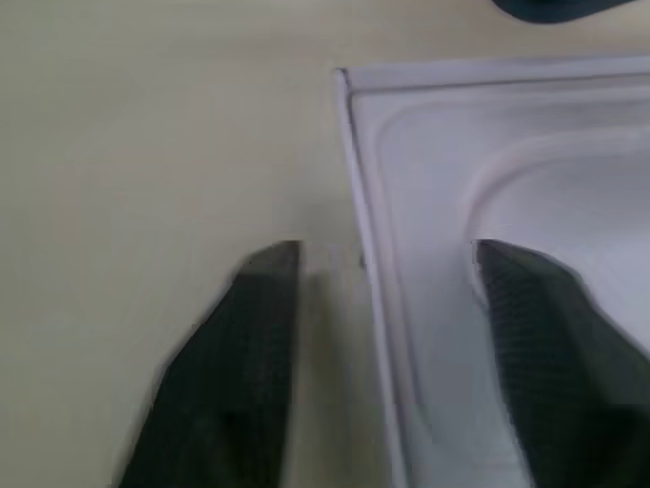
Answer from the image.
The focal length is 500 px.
The point at (x=262, y=322) is at a depth of 7.2 centimeters.
The point at (x=400, y=438) is at a depth of 8.8 centimeters.
The point at (x=420, y=439) sits 8.8 centimeters from the camera.
The distance of the point at (x=451, y=217) from the point at (x=400, y=438) is about 4.6 centimeters.
